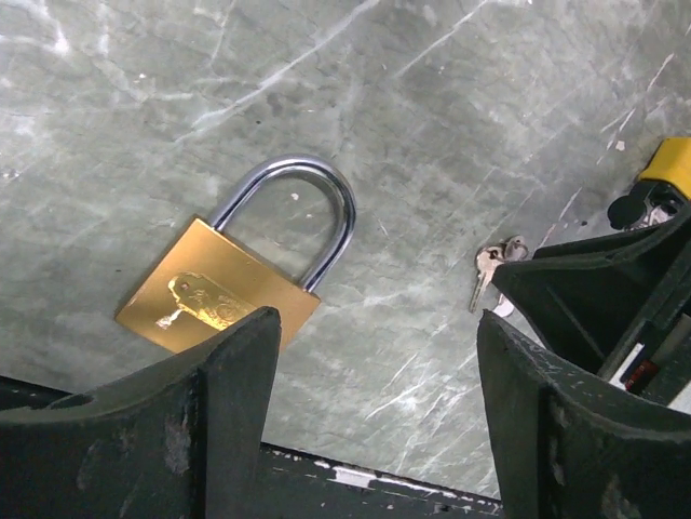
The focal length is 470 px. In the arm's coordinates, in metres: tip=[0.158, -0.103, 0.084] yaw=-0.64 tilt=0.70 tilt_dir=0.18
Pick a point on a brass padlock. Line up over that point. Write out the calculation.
Brass padlock: pixel (216, 297)
Where the gripper would land: (297, 241)
Gap right in the picture ~ -0.040 m
Gap up in the picture ~ -0.013 m
Picture right, in the arm's axes = (cos(yaw), sin(yaw)) = (cos(-0.64), sin(-0.64)) = (0.802, -0.597)
Picture up, in the arm's axes = (-sin(yaw), cos(yaw)) = (0.597, 0.802)
Move = gap right * picture right + gap up * picture up = -0.040 * (0.802, -0.597) + (-0.013) * (0.597, 0.802) = (-0.040, 0.013) m
Goal = tip + move = (0.158, -0.103) + (-0.040, 0.013) = (0.118, -0.090) m
Length of the move = sqrt((-0.040)**2 + 0.013**2) = 0.042 m
Lined up before the move (within 0.02 m)? 0.042 >= 0.02, so no
